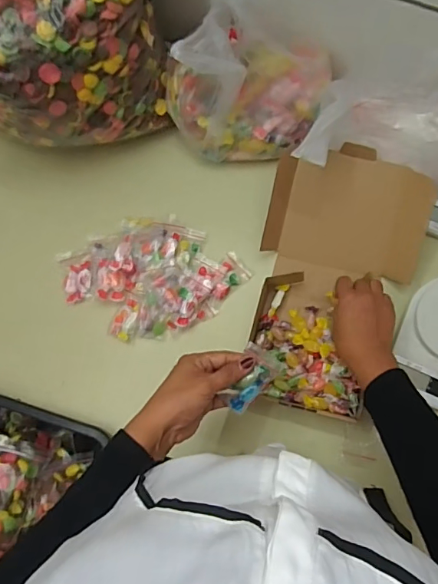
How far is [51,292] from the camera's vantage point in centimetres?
72.7

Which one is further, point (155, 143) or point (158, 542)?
point (155, 143)

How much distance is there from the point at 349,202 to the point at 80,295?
0.406 metres

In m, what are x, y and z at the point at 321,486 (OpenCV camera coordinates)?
(0.081, 0.153, 0.348)

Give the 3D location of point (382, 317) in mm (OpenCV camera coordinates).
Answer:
(198, 31, 539)

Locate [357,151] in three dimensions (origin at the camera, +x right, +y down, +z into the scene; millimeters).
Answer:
(188, -189, 622)

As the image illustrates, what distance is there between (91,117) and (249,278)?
29.6 cm

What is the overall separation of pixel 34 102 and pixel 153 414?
1.321 feet

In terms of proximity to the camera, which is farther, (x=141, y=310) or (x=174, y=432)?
(x=141, y=310)

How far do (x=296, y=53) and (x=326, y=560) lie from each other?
60.7cm

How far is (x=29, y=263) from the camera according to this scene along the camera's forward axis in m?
0.744

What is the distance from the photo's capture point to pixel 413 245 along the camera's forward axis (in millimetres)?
616

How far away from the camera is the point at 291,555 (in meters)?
0.245

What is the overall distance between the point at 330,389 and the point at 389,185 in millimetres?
288

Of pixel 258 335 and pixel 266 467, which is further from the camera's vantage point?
pixel 258 335

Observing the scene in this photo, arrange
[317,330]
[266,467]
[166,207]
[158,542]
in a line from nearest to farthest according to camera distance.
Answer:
[158,542], [266,467], [317,330], [166,207]

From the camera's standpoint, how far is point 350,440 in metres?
0.601

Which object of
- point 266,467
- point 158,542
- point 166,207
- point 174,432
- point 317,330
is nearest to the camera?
point 158,542

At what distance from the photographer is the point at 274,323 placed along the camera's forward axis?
64.4 cm

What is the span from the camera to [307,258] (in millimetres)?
673

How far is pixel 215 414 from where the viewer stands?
24.74 inches

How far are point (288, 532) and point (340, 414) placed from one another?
345mm

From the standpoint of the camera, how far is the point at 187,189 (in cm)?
72.3
